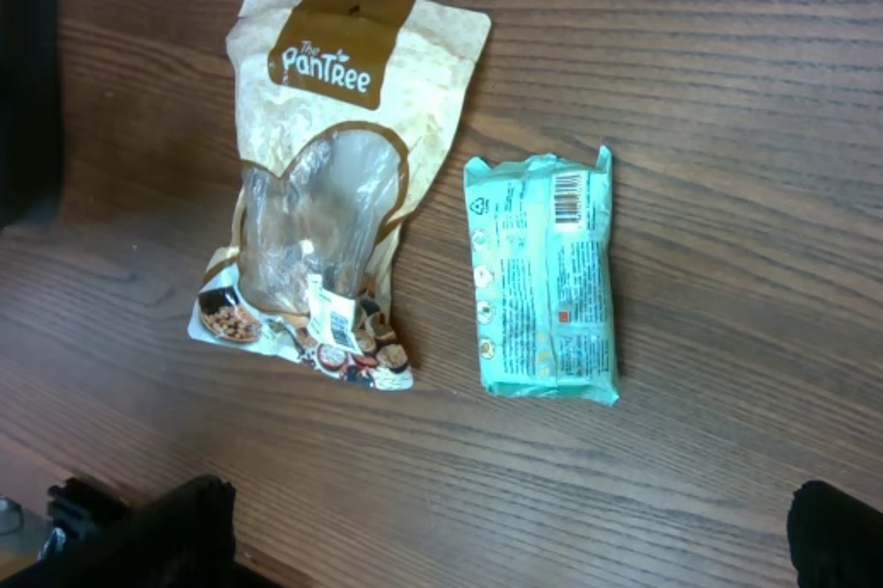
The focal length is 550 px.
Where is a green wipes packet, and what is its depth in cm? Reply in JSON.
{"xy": [539, 207], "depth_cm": 27.2}
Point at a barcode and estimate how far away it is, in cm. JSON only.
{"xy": [570, 181], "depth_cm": 26.9}
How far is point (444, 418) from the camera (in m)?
0.343
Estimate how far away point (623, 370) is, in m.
0.301
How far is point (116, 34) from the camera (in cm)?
36.7
